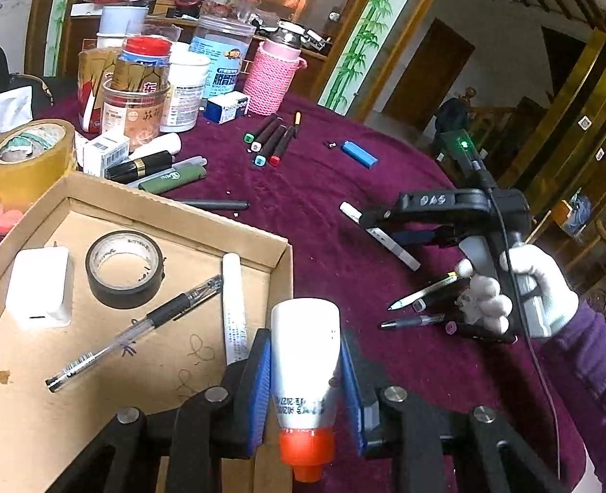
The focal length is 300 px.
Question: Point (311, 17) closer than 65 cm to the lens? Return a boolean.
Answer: False

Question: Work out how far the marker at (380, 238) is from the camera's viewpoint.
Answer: 36.2 cm.

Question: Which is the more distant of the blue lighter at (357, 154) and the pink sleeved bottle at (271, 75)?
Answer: The blue lighter.

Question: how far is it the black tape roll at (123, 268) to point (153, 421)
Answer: 15.9 cm.

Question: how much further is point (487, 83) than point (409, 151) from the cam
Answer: 305.4 cm.

